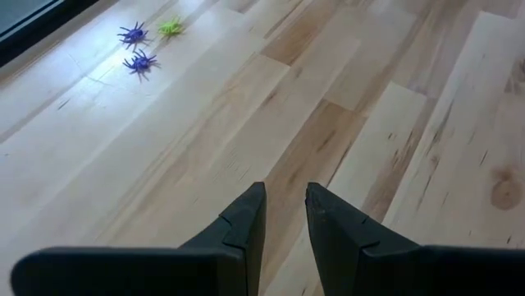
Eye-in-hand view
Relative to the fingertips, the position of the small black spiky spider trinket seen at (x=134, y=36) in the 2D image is higher.
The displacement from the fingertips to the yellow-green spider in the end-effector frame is 11.9 cm left, 8.2 cm up and 23.4 cm forward.
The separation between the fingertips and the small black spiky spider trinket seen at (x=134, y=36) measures 28.8 cm.
